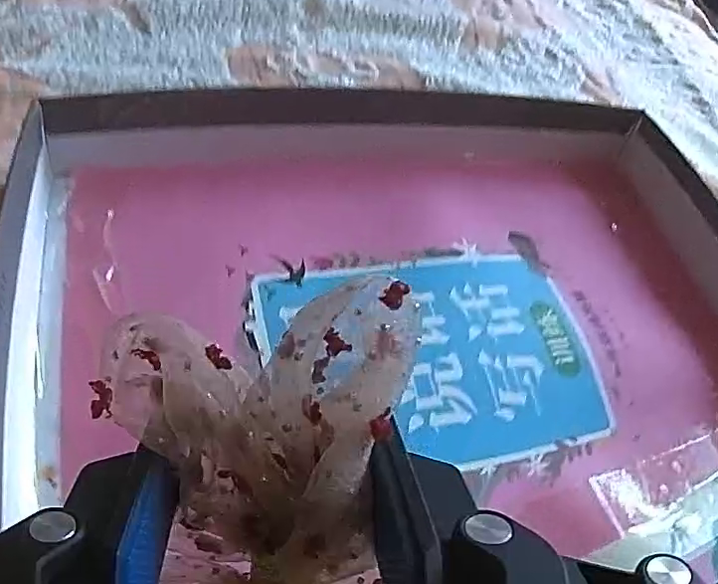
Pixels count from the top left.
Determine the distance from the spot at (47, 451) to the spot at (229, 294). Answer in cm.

8.3 cm.

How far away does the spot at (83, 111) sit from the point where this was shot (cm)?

21.2 cm.

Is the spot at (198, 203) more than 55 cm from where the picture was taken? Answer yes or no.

No.

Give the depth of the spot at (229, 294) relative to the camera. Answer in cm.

21.0 cm.

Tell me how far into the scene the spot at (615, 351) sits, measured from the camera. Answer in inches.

9.1 in.

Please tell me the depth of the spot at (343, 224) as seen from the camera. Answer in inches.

9.5 in.

